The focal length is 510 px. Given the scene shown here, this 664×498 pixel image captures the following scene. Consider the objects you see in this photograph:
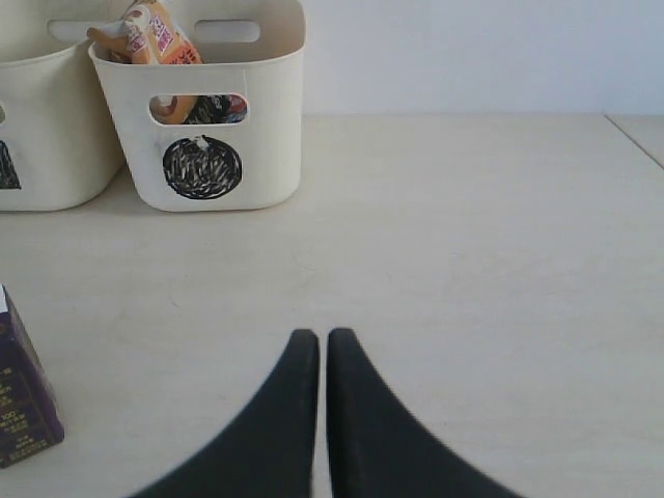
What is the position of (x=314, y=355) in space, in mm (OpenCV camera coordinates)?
(-3, 26, 102)

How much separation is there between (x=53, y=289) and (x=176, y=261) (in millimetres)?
93

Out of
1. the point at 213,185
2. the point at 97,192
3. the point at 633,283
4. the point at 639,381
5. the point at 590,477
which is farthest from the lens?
the point at 97,192

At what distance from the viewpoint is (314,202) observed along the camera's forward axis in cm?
49.9

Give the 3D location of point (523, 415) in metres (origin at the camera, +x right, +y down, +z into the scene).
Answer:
(0.115, 0.112, 0.307)

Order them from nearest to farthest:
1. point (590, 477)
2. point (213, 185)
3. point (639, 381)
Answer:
point (590, 477), point (639, 381), point (213, 185)

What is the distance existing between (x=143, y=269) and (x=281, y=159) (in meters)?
0.150

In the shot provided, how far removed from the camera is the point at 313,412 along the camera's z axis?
0.277ft

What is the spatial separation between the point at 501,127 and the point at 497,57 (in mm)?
83

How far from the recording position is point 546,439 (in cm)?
29.5

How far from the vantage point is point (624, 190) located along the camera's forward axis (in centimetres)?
51.4

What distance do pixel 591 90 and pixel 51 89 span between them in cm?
60.5

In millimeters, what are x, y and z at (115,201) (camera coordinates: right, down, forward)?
(-209, -25, 502)

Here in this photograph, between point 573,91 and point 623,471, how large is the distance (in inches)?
19.76

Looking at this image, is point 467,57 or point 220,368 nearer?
point 220,368

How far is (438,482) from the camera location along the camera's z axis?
0.203ft

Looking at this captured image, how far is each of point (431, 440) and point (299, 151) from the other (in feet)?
1.403

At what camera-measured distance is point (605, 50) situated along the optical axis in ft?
2.032

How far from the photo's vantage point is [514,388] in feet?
1.057

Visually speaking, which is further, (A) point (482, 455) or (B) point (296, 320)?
(B) point (296, 320)

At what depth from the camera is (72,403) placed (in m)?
0.315

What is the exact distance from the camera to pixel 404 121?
65.4 centimetres
